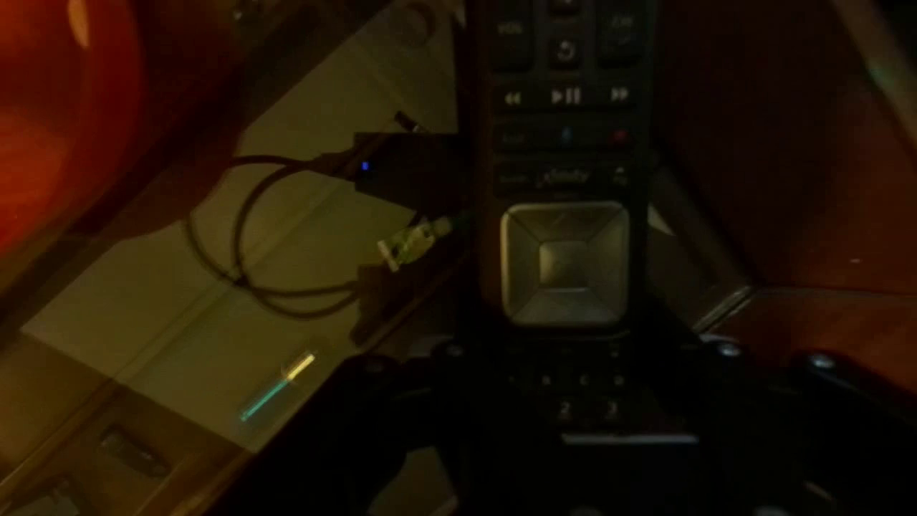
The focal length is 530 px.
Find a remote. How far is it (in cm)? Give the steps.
Position in the image: (562, 49)
Endpoints: (475, 167), (649, 167)
Size in pixels = 649 - 475 = 174 px
True size ≈ 4.5 cm
Distance = focal length · true size / size in pixels = 530 · 4.5 / 174 = 13.7 cm
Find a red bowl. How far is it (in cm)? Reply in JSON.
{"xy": [68, 83], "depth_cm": 15.5}
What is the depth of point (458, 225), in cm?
25.6
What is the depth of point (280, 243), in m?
0.25
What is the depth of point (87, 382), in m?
0.26
